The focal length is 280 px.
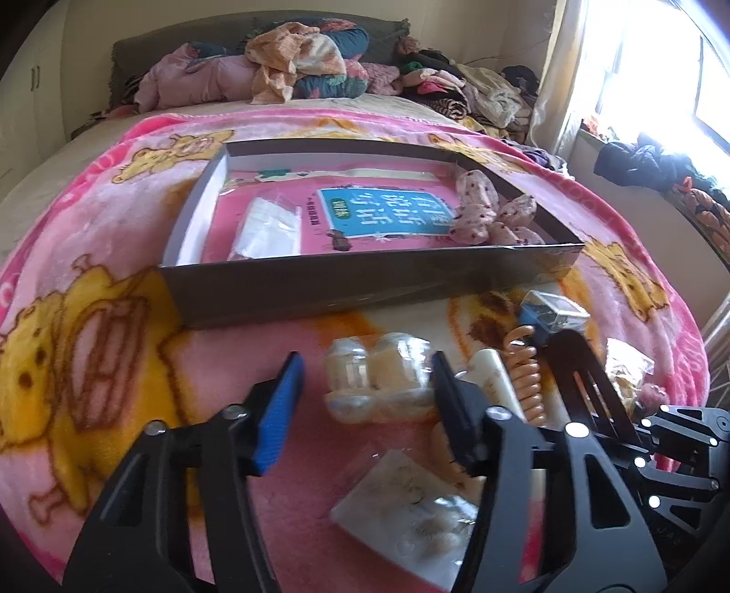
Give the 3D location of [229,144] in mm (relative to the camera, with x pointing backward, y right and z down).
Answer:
(-251, -148, -159)

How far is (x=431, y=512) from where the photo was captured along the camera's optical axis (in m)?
0.078

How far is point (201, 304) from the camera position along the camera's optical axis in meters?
0.115

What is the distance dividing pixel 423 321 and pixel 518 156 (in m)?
0.662

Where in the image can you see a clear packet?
[269, 228]

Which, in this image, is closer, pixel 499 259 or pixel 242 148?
pixel 499 259

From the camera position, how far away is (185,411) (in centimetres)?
9.2

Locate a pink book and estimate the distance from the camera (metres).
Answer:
(365, 215), 0.223 metres

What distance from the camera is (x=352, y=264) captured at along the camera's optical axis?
125 millimetres

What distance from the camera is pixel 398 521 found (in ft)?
0.250

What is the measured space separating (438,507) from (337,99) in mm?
1211

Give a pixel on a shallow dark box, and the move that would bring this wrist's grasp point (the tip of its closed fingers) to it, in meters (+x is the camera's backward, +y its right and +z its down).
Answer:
[365, 283], offset (-0.006, 0.001, -0.038)

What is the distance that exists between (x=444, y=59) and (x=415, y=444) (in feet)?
7.116

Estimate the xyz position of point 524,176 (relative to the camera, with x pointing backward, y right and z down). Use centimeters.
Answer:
(-46.0, 31.7, -22.6)

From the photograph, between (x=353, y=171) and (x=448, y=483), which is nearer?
(x=448, y=483)

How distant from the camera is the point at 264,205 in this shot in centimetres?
18.3

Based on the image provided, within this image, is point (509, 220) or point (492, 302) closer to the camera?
point (492, 302)

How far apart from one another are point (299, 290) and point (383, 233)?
99 millimetres

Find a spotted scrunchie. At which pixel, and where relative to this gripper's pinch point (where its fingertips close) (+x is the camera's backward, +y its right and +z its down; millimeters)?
(484, 210), offset (-74, 96, -99)

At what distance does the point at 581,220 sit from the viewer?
1.174 ft

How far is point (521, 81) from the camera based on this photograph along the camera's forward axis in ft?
4.548
